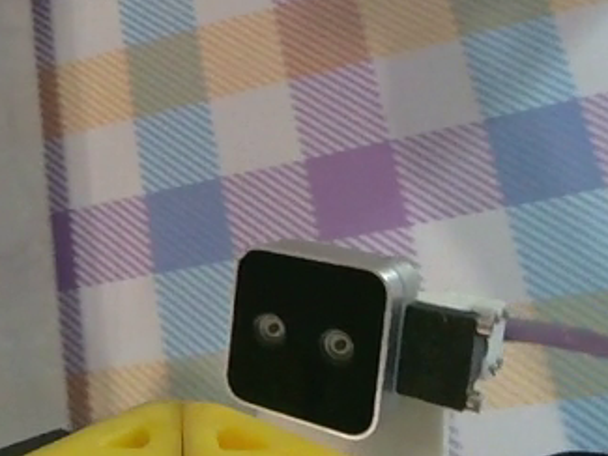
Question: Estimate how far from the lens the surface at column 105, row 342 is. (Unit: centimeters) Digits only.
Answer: 76

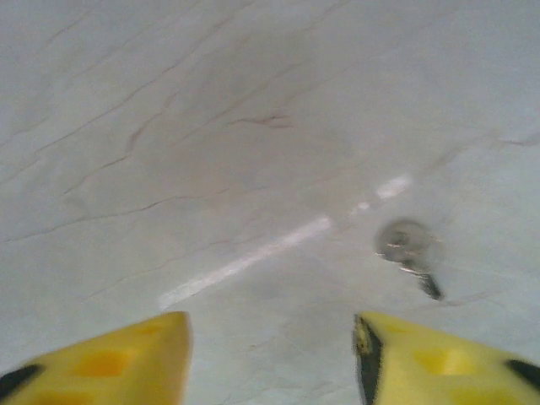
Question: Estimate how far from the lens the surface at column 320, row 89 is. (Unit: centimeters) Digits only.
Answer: 11

